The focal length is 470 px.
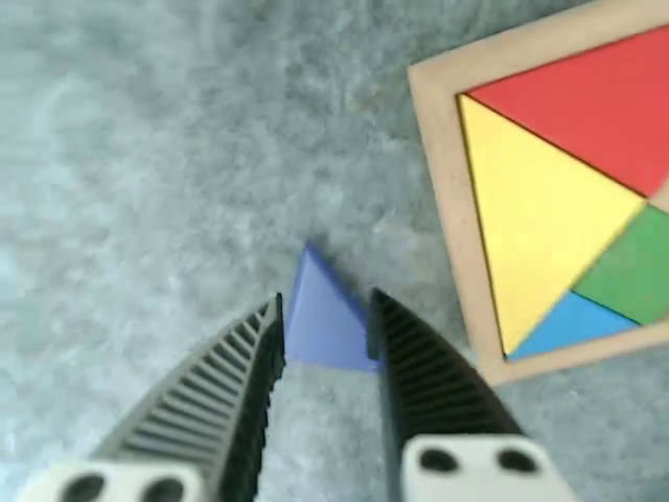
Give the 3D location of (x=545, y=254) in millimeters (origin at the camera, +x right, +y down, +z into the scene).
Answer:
(69, 1, 155)

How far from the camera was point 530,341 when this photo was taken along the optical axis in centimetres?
17.3

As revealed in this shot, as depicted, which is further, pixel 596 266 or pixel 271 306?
pixel 596 266

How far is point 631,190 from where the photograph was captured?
0.144 metres

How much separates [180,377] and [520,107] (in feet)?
0.362

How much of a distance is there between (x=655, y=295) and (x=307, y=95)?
0.136 meters

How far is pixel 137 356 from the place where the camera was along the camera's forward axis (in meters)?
0.177

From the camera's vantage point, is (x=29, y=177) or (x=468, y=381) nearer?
(x=468, y=381)

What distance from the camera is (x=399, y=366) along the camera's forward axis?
0.325 ft

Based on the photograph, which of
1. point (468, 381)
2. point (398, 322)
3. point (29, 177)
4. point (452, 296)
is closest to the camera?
point (468, 381)

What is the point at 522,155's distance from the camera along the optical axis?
5.41 inches

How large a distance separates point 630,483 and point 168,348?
0.223 meters

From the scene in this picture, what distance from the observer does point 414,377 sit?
96mm

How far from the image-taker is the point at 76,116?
13.4 cm

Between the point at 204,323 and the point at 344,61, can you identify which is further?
the point at 204,323

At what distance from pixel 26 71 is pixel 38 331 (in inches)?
3.58

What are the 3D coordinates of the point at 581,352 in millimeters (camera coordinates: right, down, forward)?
(94, 38, 179)

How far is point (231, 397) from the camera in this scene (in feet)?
0.293

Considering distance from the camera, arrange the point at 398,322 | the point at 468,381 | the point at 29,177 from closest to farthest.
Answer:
the point at 468,381 < the point at 398,322 < the point at 29,177

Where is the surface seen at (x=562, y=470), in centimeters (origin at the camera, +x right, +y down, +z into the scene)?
(10.6, 10.1, 21.8)

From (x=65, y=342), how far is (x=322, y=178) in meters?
0.113

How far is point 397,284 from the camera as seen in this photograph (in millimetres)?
167

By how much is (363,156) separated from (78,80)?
0.269ft
